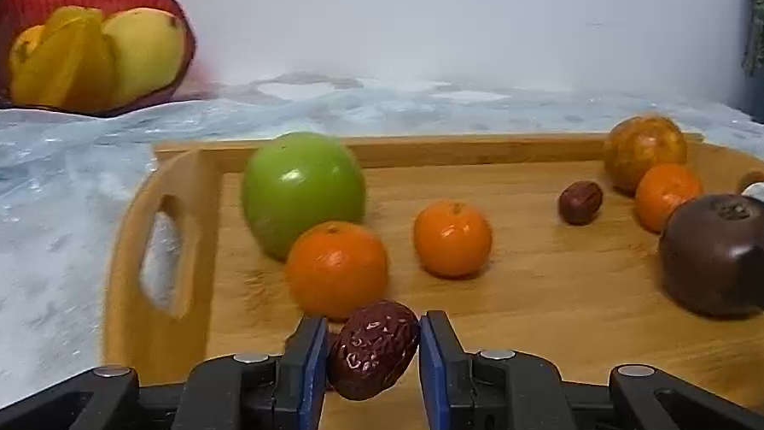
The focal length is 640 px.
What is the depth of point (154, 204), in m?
0.274
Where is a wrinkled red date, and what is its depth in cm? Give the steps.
Position in the image: (373, 350)
Edges: (340, 396), (401, 304)
Apparent size = √((401 - 340)² + (396 - 304)²) = 110 px
Real size ≈ 2.5 cm
Depth = focal length × real size / apparent size = 640 × 2.5 / 110 = 14.5 cm
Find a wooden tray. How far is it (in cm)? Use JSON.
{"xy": [552, 320], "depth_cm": 25.6}
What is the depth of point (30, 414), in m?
0.079
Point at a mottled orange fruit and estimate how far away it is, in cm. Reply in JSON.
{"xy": [646, 150], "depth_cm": 34.2}
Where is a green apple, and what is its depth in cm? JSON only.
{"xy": [305, 196], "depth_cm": 26.9}
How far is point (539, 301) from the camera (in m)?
0.269
